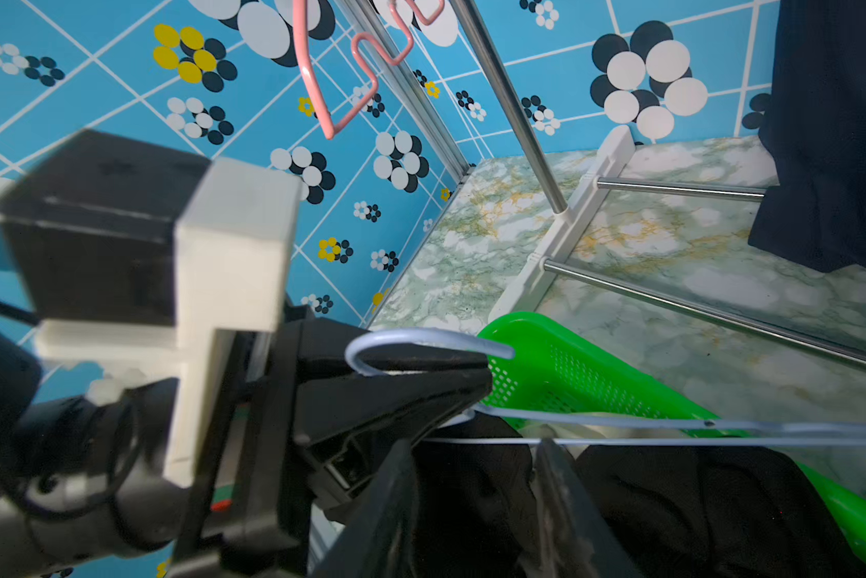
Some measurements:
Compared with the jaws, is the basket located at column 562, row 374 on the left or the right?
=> From what I can see, right.
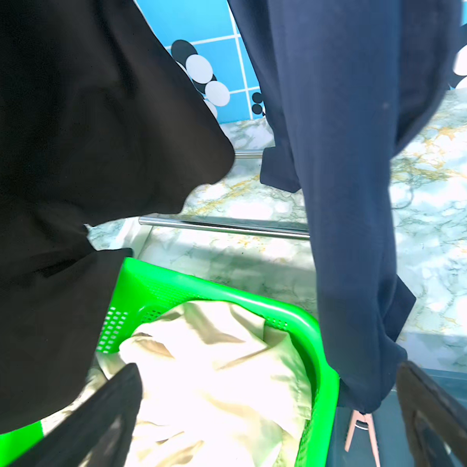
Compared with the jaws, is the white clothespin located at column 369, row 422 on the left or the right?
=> From what I can see, right.
